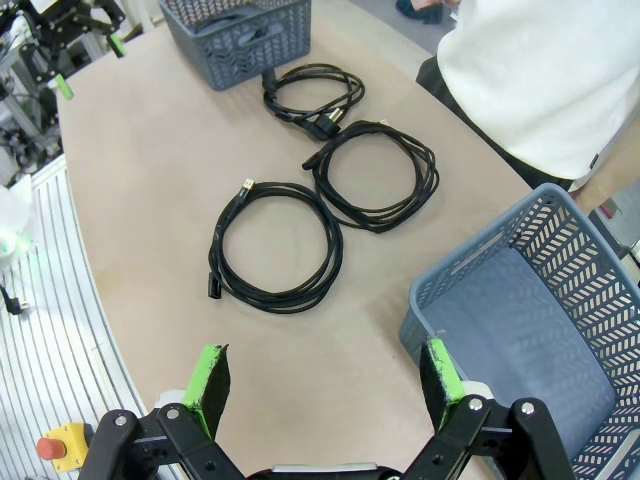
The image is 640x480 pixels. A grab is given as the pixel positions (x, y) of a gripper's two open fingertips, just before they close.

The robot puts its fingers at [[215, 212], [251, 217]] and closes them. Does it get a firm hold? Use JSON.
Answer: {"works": true}

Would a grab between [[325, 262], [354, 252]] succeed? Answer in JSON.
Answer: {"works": false, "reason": "finger_hits_object"}

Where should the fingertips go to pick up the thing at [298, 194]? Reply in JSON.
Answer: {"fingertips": [[316, 232], [344, 223]]}

